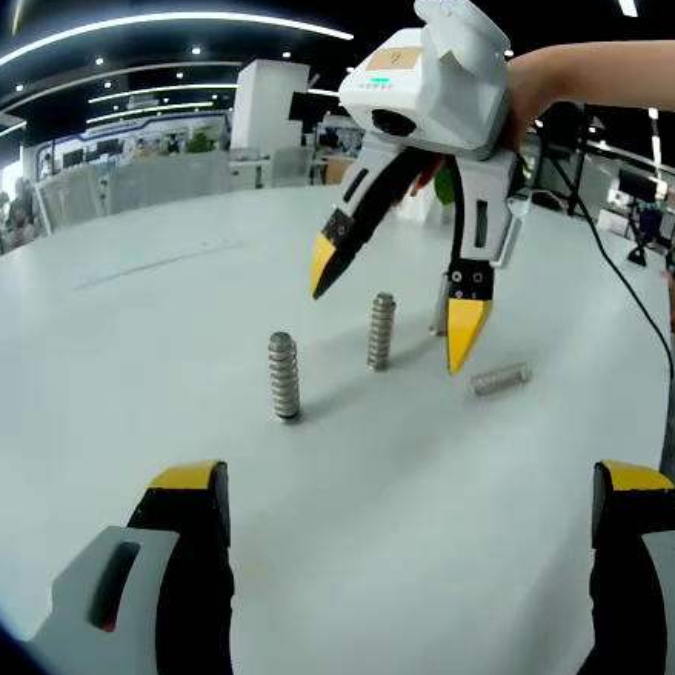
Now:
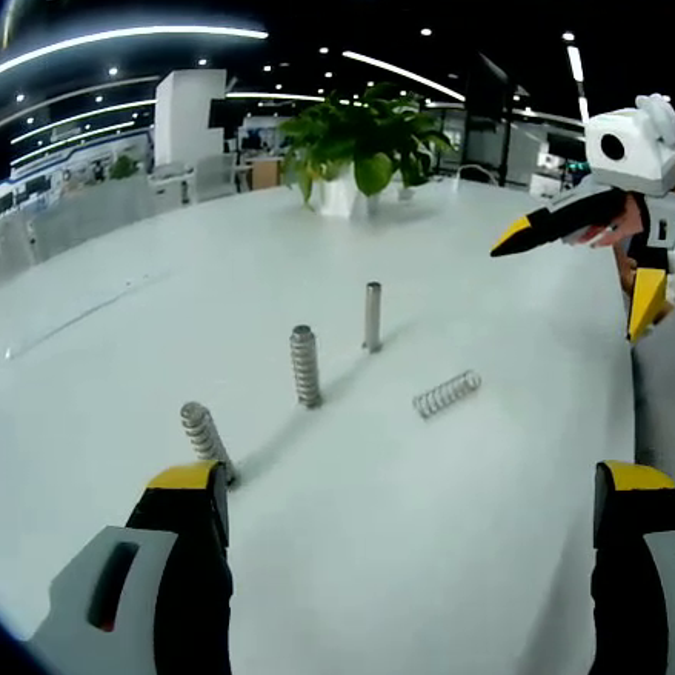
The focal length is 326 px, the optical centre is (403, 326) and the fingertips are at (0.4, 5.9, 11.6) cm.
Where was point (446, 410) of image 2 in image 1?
[498, 393]
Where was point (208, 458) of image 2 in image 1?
[279, 389]
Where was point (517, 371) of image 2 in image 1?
[566, 373]
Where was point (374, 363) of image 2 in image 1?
[438, 344]
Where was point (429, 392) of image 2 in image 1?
[486, 374]
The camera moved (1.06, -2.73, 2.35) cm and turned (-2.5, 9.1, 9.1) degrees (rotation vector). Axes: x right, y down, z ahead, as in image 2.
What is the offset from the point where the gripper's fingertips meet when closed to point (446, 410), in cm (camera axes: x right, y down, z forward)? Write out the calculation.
Match in image 1: (498, 393)
Lens distortion: small
Without the rotation = (498, 393) rotated by (2.5, -9.1, -9.1) degrees = (451, 365)
Parallax in y = 365 - 410 = -45 px
Pixels from centre = 365 - 326 = 39 px
Depth = (focal length · move down - pixels from centre · move ahead) / parallax = (326 · (-2.73) - 39 · 2.35) / (-45) = (-889.98 - 91.65) / (-45) = -981.63 / (-45) = 21.8 cm
Right of the camera ≈ 2.9 cm
Down from the camera ≈ 5.8 cm
From the fingertips = (right, down, depth) - fingertips = (2.9, 5.8, 21.8) - (0.4, 5.9, 11.6) = (2.5, -0.1, 10.2) cm
Between the fingers? no
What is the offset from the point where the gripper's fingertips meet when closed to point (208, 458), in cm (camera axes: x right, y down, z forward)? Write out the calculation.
Match in image 1: (279, 389)
Lens distortion: too large to triangulate
Depth by eye ≈ 13.1 cm
Right of the camera ≈ -9.7 cm
Down from the camera ≈ 6.6 cm
From the fingertips = (right, down, depth) - fingertips = (-9.7, 6.6, 13.1) - (0.4, 5.9, 11.6) = (-10.1, 0.7, 1.5) cm
Between the fingers? no
